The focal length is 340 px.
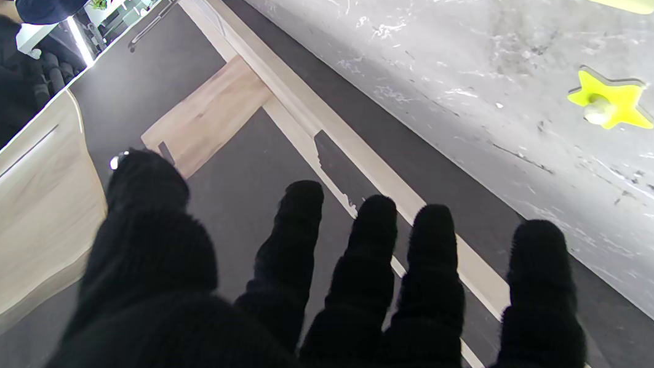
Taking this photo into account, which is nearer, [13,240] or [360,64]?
[360,64]

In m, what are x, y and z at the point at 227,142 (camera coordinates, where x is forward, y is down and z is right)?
(0.673, -0.086, -0.203)

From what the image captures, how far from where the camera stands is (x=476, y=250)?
42.8 centimetres

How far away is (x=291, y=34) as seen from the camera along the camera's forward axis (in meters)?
0.565

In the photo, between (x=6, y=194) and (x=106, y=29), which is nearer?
(x=6, y=194)

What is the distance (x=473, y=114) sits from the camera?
299 millimetres

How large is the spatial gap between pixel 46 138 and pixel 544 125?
106.0 centimetres

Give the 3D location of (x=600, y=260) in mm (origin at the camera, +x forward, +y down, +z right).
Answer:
(316, 68, 244)

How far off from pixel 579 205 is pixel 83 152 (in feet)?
3.010

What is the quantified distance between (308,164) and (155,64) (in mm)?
558

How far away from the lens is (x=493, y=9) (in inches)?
7.66

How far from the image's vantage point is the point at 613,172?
22.0cm

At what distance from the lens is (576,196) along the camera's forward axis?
27.1 centimetres

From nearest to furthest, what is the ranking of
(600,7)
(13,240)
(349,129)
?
(600,7)
(349,129)
(13,240)

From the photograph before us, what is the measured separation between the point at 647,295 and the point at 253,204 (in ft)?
1.656

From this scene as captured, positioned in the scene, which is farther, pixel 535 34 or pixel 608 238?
pixel 608 238

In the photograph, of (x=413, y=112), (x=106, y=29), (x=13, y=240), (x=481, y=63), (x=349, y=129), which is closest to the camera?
(x=481, y=63)

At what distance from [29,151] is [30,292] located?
0.404m

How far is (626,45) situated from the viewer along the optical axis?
15.2 cm

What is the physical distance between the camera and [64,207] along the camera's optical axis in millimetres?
697

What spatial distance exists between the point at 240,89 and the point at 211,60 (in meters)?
0.145

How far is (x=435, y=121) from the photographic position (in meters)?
0.369

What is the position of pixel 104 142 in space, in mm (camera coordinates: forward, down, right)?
(774, -101, -541)
